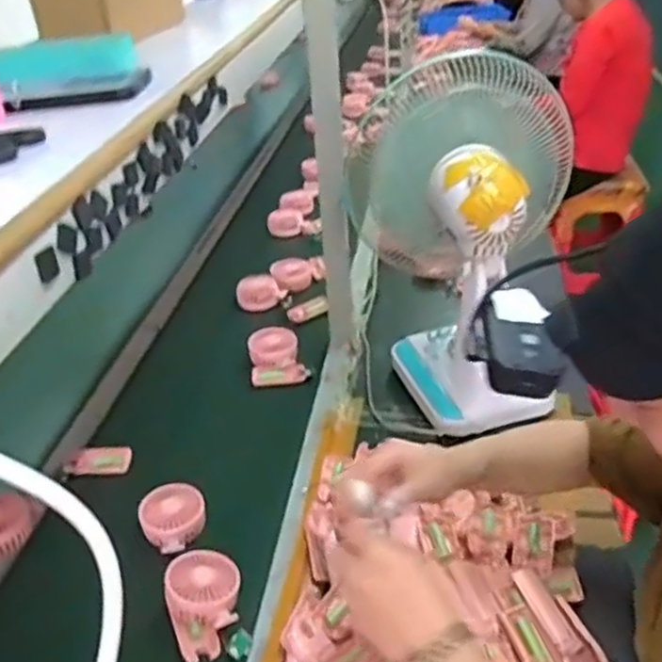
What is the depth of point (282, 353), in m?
1.290
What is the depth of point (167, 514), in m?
0.965
